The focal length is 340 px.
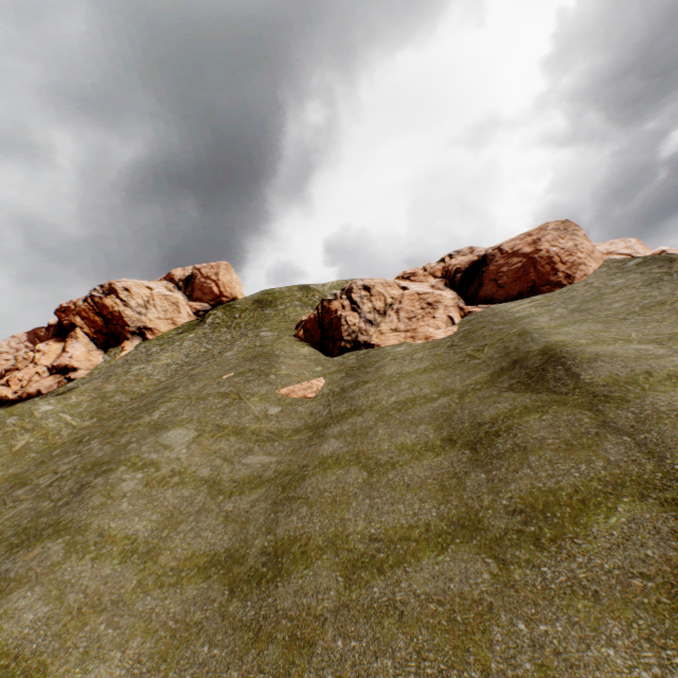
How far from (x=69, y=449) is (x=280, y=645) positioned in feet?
63.4

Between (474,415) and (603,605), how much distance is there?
19.5ft

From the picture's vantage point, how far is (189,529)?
10711 millimetres

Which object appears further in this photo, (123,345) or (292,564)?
(123,345)

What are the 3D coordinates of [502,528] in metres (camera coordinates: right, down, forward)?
(3.16, 3.65, 6.55)

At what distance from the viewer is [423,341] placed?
21.0 meters

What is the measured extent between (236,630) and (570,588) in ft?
20.6

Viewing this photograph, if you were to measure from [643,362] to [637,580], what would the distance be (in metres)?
6.64

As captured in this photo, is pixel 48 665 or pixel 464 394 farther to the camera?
pixel 464 394

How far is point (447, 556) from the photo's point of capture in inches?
257

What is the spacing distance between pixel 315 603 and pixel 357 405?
8.59 metres

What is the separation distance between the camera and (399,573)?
21.6 ft

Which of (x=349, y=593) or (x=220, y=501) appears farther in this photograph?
(x=220, y=501)

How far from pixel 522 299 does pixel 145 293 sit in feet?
170

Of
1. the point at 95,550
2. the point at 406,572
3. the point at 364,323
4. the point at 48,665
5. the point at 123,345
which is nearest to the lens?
the point at 406,572

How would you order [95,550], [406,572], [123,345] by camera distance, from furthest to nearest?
1. [123,345]
2. [95,550]
3. [406,572]

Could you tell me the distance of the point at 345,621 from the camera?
6.18 metres

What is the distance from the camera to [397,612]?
5898mm

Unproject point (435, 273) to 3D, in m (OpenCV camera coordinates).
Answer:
(13.73, -9.23, 48.03)

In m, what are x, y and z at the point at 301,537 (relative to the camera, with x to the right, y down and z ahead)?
(-0.95, 5.01, 8.55)

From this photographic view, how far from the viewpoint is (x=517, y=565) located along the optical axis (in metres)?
5.81

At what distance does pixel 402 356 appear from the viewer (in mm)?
19500

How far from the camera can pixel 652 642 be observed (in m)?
4.21
